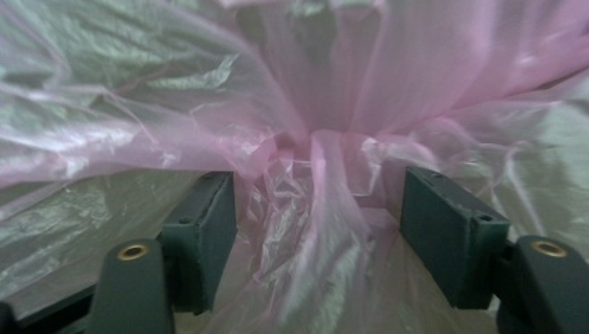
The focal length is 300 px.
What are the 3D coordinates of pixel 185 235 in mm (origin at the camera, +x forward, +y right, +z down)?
(68, -25, 16)

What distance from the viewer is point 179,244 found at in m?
0.07

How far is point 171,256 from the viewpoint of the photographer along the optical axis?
69 millimetres

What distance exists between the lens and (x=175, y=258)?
0.07 m

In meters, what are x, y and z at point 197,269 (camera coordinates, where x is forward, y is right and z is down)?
(0.070, -0.022, 0.024)

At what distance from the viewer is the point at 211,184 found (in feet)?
0.29

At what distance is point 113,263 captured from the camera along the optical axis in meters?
0.06

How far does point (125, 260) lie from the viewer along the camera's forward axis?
0.06 m

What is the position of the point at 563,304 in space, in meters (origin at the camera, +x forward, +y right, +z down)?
(0.050, 0.045, 0.023)

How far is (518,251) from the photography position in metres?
0.06

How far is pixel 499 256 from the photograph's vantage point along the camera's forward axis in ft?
0.23

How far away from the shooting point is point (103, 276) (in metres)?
0.06
